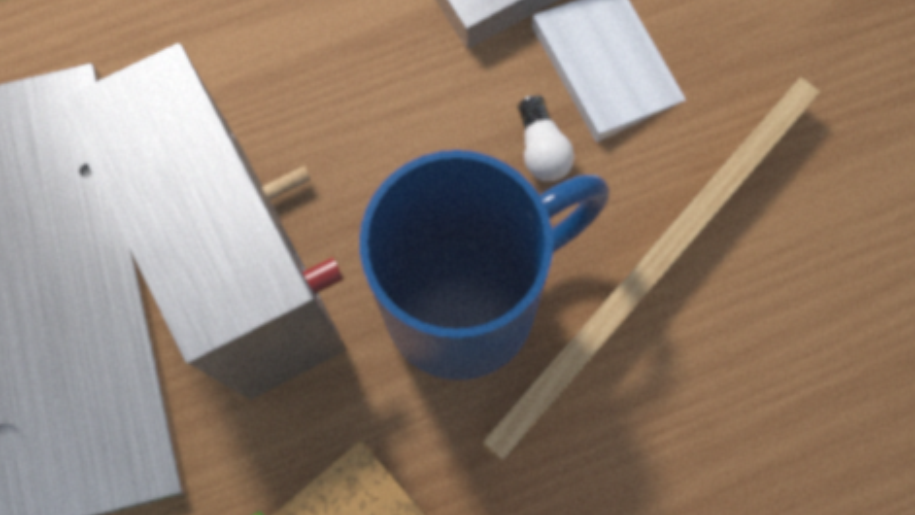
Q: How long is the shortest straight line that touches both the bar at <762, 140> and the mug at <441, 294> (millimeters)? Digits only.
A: 16
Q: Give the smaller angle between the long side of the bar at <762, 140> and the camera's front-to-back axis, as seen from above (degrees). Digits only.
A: 44
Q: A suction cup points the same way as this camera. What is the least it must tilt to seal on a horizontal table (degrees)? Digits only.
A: 15
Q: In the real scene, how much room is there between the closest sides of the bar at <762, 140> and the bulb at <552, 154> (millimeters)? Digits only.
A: 54
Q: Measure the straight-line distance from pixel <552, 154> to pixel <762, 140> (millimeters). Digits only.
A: 99
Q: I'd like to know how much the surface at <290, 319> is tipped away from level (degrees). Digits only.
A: 89
